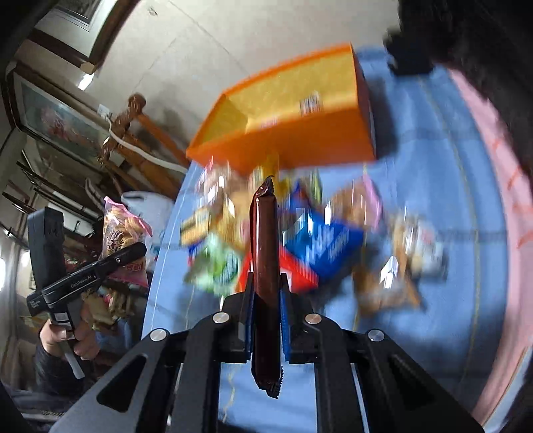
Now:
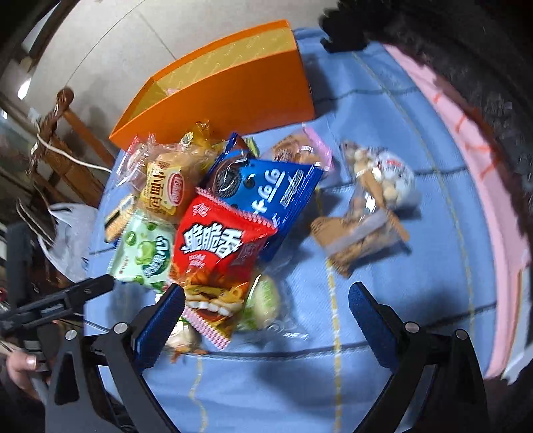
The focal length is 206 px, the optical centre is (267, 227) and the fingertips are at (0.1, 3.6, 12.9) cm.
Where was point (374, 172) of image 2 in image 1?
[407, 244]
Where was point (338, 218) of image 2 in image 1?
[371, 274]
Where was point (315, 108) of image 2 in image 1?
[376, 149]
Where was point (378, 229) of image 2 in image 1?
[397, 294]
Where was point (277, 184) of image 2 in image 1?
[327, 239]
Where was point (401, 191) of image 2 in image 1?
[425, 264]
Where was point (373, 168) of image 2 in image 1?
[407, 240]
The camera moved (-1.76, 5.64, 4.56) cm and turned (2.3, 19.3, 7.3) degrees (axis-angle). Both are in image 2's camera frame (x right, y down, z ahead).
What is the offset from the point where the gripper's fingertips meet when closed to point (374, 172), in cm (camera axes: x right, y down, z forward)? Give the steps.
Same point in image 1: (407, 244)
Lens distortion: too large to triangulate
Estimated depth ≈ 15.3 cm
Right of the camera ≈ 9.1 cm
Down from the camera ≈ -4.7 cm
From the fingertips = (right, down, depth) − fingertips = (9.1, -4.7, 15.3) − (0.1, 3.6, 12.9) = (9.0, -8.3, 2.4) cm
Between the fingers? no
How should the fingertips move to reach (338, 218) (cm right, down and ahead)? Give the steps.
Same point in image 1: (371, 274)
Lens distortion: too large to triangulate
Estimated depth ≈ 17.3 cm
Right of the camera ≈ 6.3 cm
Down from the camera ≈ -0.8 cm
From the fingertips = (right, down, depth) − fingertips = (6.3, -0.8, 17.3) − (0.1, 3.6, 12.9) = (6.2, -4.4, 4.4) cm
Between the fingers? no
